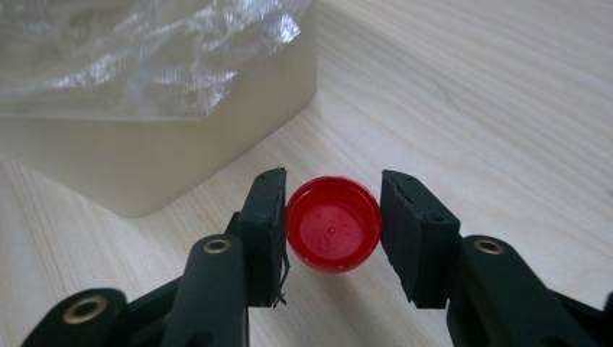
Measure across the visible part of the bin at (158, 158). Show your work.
True size ≈ 12.8 cm
Edges: (47, 174), (315, 82)
Size in the image = √((315 − 47)² + (174 − 82)²) = 283 px
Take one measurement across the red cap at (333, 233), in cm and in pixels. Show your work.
True size ≈ 2.8 cm
Edges: (333, 177), (333, 272)
Size in the image = 272 − 177 = 95 px
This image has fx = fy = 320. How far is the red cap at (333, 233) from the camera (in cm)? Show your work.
Depth = focal length × true size / size in the image = 320 × 2.8 / 95 = 9.4 cm
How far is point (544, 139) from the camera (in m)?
0.163
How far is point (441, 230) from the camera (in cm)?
7.2
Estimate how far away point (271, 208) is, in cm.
7.8
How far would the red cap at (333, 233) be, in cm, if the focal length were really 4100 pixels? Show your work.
Depth = focal length × true size / size in the image = 4100 × 2.8 / 95 = 120.8 cm
